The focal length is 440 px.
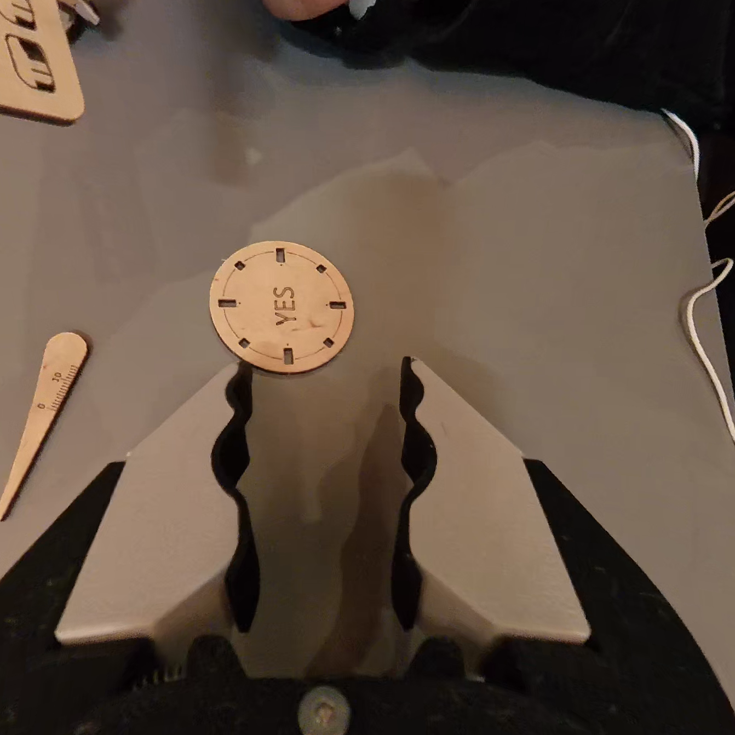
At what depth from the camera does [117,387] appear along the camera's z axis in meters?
0.138

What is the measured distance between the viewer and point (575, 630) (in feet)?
0.202

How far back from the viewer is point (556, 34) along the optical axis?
22.2 cm

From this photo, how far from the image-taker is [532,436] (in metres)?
0.178

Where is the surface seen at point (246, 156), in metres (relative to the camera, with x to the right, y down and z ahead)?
(-0.050, -0.083, 0.185)

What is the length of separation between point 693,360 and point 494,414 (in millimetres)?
110

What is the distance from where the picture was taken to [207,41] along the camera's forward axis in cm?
20.0

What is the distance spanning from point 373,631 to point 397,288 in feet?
0.415

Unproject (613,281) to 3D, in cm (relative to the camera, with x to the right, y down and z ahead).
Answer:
(11.2, -3.7, 22.1)

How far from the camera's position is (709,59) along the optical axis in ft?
0.815

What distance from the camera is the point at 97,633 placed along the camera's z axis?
0.181 ft

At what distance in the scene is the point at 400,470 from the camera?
0.514ft

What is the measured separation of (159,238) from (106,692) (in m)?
0.149

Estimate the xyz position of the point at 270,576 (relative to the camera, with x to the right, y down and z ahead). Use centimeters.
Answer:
(-3.1, 6.7, 13.1)

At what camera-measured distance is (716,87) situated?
0.259 m
